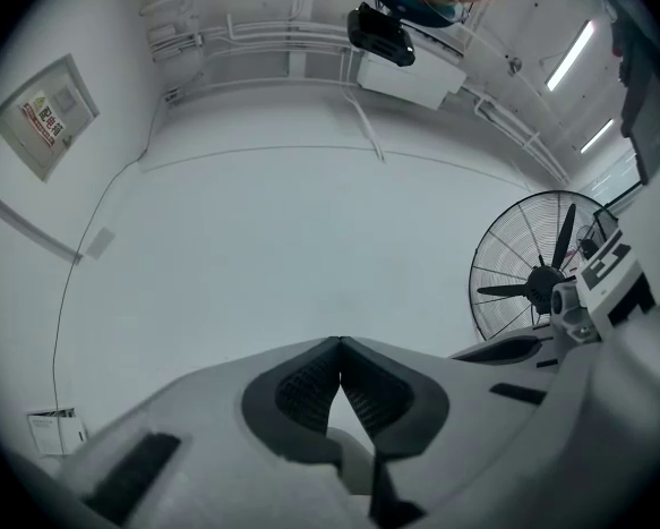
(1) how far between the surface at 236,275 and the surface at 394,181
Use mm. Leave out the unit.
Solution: 1021
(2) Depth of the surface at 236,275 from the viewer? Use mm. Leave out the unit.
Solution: 655
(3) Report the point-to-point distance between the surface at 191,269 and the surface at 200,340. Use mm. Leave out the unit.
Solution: 299
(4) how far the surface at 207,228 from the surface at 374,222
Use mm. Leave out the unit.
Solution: 811
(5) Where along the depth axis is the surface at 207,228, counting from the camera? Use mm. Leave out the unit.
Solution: 699
